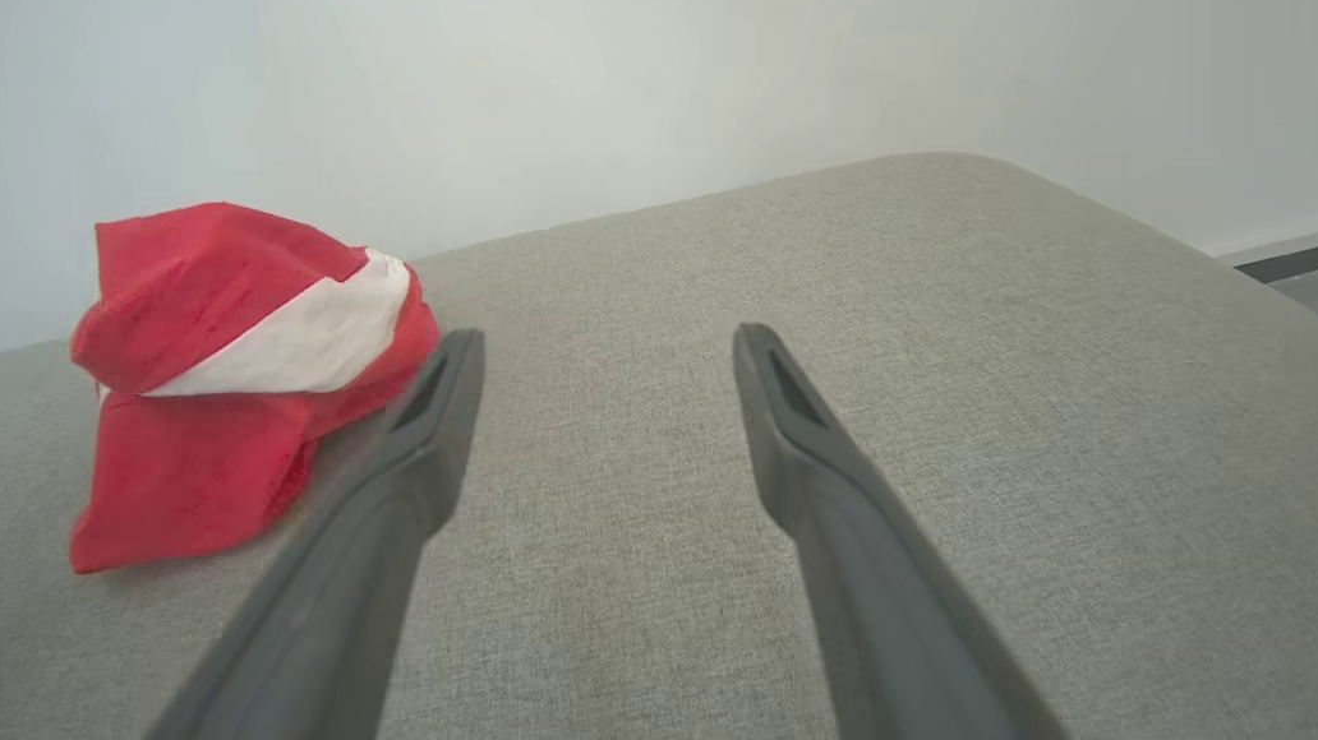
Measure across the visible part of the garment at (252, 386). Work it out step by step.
True span: about 12.3 cm
Edges: (252, 534), (254, 210)
Span in pixels = sqrt((254 - 252)^2 + (534 - 210)^2) = 324 px
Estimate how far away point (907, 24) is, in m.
0.592
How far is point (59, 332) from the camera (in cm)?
65.1
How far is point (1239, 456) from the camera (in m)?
0.203
